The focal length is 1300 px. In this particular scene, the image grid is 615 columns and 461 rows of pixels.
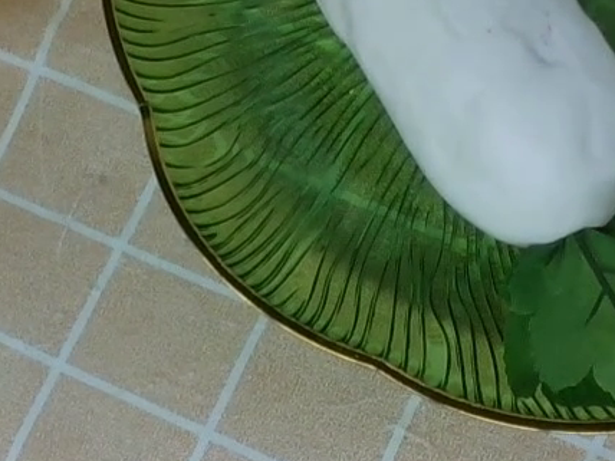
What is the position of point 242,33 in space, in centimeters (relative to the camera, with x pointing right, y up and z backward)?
(-1.9, 5.6, -37.2)

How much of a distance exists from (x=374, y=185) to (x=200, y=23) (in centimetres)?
6.7

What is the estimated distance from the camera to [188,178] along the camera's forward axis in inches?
13.83

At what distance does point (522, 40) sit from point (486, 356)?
0.078 m

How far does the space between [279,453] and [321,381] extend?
23 mm

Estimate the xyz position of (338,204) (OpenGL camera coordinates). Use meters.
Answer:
(0.009, 0.007, -0.364)

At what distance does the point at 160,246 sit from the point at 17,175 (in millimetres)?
48

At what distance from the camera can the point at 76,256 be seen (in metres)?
0.370

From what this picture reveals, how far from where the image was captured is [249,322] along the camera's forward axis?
362mm

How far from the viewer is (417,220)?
0.363 m

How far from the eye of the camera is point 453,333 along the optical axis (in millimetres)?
339

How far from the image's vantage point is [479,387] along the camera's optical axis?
32.6 cm

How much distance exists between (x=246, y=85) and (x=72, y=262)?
0.071 meters

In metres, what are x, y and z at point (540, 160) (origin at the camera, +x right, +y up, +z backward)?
(0.056, 0.017, -0.320)

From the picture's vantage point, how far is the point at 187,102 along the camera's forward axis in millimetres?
360

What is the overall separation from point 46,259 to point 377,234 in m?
0.095

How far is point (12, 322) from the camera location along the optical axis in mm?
368

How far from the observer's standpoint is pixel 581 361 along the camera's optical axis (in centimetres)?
31.4
